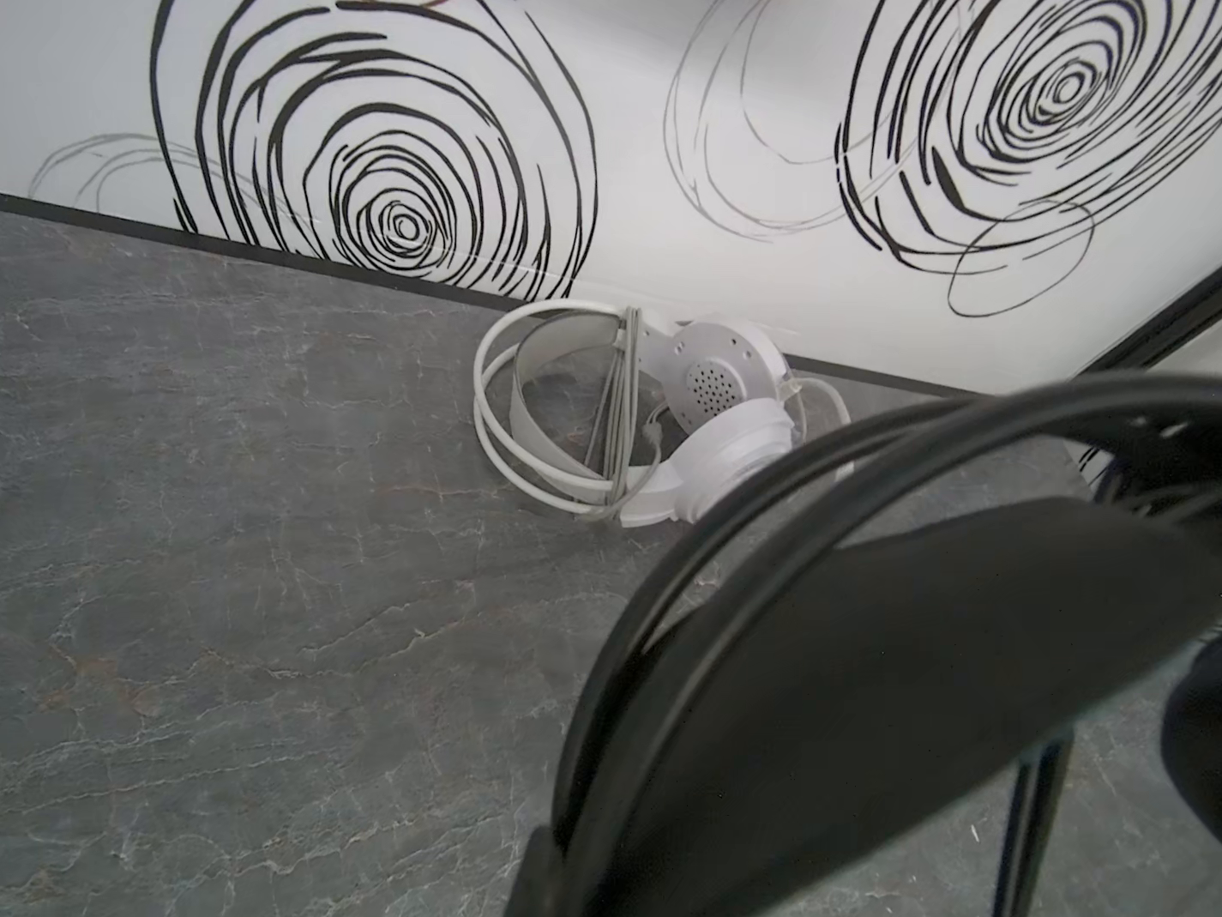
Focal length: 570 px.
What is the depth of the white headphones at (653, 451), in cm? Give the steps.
Physical size ≈ 15.0 cm
Endpoints: (645, 524), (669, 323)
Apparent size = √((669 - 645)² + (524 - 323)²) = 202 px
Depth = focal length · physical size / apparent size = 570 · 15.0 / 202 = 42.3 cm
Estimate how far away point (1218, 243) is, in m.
0.537
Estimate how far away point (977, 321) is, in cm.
59.0
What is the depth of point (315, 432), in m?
0.368
